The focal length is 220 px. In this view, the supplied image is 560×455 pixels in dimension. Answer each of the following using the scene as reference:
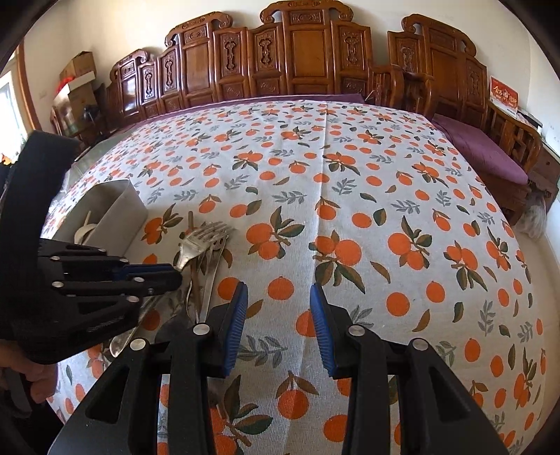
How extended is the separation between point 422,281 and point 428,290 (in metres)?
0.010

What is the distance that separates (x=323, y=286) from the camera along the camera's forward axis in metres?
0.166

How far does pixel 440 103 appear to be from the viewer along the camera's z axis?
78.8 centimetres

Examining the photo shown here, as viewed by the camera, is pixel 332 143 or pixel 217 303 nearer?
pixel 217 303

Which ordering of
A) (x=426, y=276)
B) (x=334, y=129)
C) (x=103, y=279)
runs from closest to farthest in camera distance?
1. (x=103, y=279)
2. (x=426, y=276)
3. (x=334, y=129)

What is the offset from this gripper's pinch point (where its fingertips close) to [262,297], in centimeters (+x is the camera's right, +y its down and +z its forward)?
(-1.4, 1.2, 3.6)

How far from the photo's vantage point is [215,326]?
8.2 cm

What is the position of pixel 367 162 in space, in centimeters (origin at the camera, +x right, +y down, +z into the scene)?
(12.8, -10.6, 28.0)

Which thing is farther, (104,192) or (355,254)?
(104,192)

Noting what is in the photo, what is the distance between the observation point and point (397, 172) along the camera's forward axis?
260 mm

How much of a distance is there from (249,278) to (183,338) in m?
0.109

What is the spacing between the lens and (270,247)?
0.646 ft

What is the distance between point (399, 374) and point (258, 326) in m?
0.108

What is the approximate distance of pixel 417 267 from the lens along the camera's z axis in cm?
16.5

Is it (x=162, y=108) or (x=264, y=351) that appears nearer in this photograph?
(x=264, y=351)

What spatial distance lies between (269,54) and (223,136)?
0.972 m

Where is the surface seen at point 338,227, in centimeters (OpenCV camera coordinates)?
(5.9, -0.8, 20.4)

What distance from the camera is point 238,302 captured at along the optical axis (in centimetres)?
10.1

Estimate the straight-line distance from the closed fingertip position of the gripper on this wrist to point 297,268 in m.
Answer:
0.053

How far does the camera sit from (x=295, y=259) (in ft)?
0.609

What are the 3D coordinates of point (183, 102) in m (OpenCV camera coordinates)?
(-0.648, -0.913, 1.156)

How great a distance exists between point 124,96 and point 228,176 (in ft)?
6.118

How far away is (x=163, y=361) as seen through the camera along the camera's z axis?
0.203ft

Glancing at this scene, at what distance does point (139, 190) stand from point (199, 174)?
0.115m

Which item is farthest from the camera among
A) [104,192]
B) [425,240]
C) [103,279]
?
[104,192]

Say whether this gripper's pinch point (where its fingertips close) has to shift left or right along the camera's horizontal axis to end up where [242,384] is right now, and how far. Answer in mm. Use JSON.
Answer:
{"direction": "left", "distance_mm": 26}

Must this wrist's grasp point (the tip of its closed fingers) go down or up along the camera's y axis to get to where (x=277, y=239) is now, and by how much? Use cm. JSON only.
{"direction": "up", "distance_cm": 3.4}
